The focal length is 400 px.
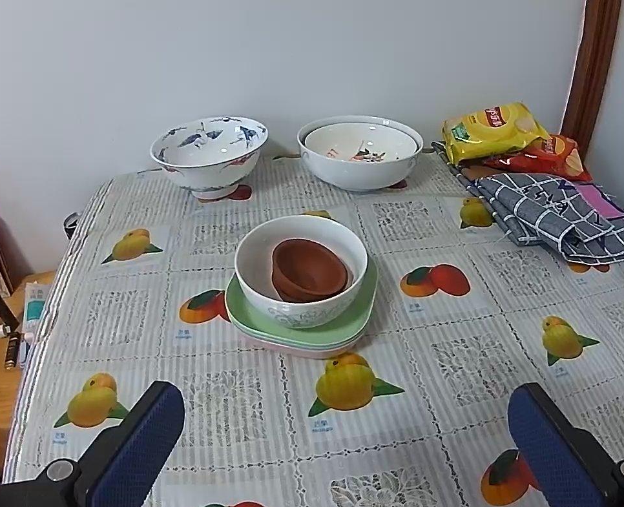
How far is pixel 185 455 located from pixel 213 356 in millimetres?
104

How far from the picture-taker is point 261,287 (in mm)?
358

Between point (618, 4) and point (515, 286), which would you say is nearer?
point (515, 286)

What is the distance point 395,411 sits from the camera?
0.316 meters

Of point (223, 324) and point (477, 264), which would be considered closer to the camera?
point (223, 324)

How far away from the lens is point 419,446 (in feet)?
0.953

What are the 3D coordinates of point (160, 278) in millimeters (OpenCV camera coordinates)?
(-181, 28, 451)

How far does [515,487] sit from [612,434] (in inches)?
4.95

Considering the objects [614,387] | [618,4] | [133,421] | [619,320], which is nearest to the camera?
[133,421]

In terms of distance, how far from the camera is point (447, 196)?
23.11 inches

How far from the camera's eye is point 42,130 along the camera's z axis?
582 millimetres

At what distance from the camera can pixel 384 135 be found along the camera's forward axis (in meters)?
0.656

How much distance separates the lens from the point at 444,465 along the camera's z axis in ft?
0.902

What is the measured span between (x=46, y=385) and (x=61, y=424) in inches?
2.17

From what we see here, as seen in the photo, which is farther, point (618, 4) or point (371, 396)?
point (618, 4)

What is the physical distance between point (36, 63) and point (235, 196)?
45.0 cm

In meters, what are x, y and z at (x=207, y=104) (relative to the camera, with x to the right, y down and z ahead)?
(-0.182, -0.253, 0.631)

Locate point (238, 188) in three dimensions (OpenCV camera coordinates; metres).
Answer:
(-0.116, -0.102, 0.608)

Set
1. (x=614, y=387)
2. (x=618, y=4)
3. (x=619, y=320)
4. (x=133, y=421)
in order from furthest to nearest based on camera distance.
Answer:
(x=618, y=4), (x=619, y=320), (x=614, y=387), (x=133, y=421)

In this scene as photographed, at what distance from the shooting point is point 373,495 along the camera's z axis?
10.21 inches

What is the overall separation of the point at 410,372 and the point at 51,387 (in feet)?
1.193

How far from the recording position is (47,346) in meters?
0.369

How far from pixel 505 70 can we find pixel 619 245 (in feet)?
1.356
